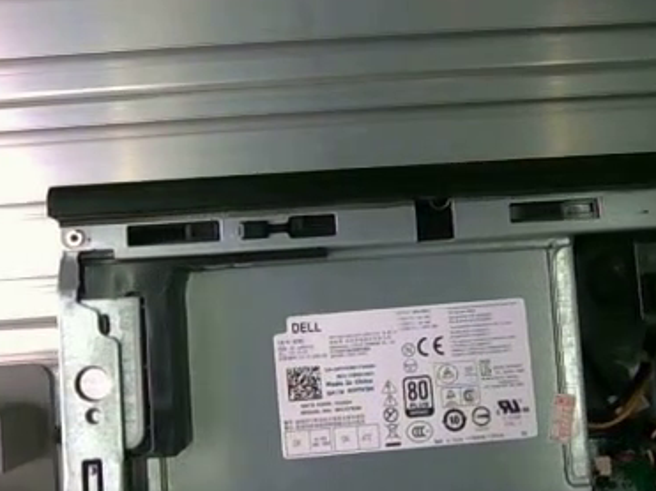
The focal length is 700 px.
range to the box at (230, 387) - 20.7 cm
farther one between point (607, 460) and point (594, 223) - Point (607, 460)
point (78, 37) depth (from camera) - 38.0 cm
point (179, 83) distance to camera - 38.0 cm
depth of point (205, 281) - 21.0 cm
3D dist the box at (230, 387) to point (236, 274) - 3.4 cm
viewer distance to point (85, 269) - 19.8 cm
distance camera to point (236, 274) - 21.0 cm
